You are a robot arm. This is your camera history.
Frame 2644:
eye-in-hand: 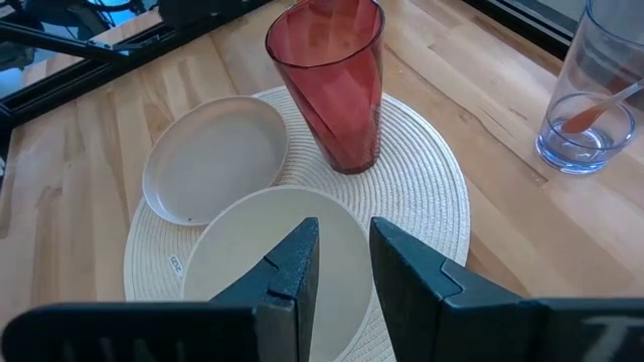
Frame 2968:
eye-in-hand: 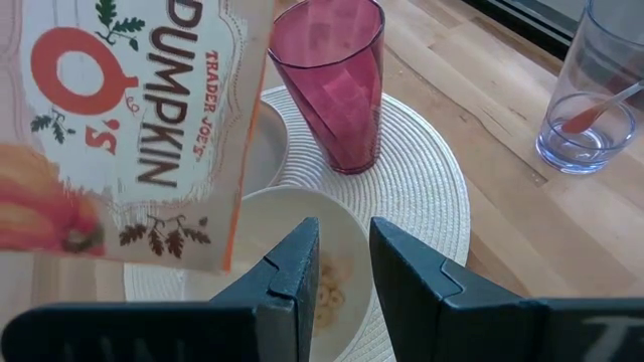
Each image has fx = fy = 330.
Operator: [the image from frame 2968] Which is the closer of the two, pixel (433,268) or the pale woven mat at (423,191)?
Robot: It looks like pixel (433,268) is nearer.
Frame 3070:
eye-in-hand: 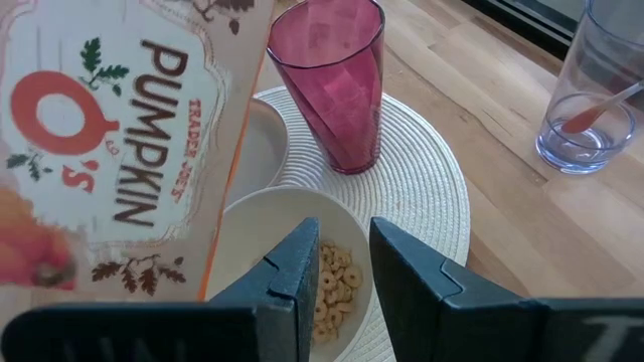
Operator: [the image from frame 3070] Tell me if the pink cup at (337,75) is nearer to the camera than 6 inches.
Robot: no
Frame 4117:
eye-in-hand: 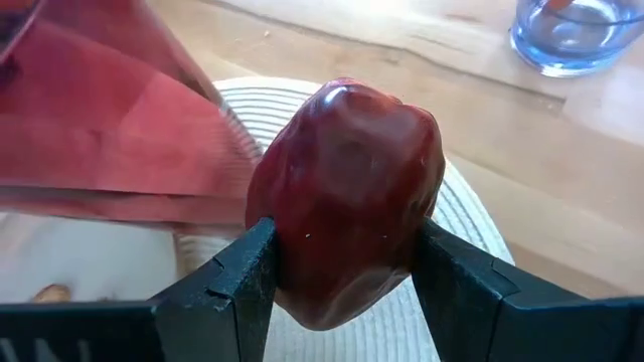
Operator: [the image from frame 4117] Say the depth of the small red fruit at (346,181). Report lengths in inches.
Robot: Looks like 3.3 inches.
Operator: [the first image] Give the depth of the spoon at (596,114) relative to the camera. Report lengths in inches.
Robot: Depth: 9.7 inches.
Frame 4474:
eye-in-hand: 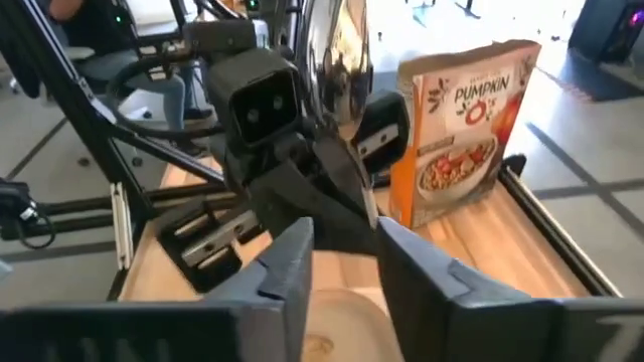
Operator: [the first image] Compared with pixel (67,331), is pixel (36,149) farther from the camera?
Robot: yes
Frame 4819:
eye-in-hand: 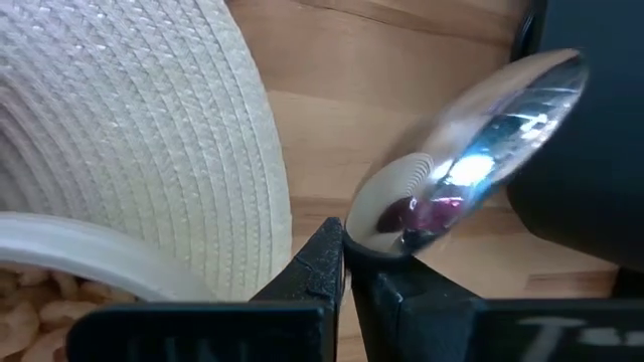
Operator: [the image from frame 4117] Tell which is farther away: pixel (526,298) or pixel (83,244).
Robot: Pixel (83,244) is further.
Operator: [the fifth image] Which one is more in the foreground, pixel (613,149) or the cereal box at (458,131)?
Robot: Looks like the cereal box at (458,131).
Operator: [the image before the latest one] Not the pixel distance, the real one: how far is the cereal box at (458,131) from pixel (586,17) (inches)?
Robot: Roughly 146.9 inches in a straight line.
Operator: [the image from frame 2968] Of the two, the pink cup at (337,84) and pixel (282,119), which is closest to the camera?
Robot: It's the pink cup at (337,84).
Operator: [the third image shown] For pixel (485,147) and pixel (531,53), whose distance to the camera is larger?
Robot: That would be pixel (531,53).
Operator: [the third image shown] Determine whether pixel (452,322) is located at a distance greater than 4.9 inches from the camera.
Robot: no
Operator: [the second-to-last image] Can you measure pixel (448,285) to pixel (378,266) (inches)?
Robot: Best guess: 1.5 inches.
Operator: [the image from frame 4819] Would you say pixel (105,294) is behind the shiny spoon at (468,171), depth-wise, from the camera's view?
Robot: yes
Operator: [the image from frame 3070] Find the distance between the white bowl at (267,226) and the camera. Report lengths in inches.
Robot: About 11.5 inches from the camera.
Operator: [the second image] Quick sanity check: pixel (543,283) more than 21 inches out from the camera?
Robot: no
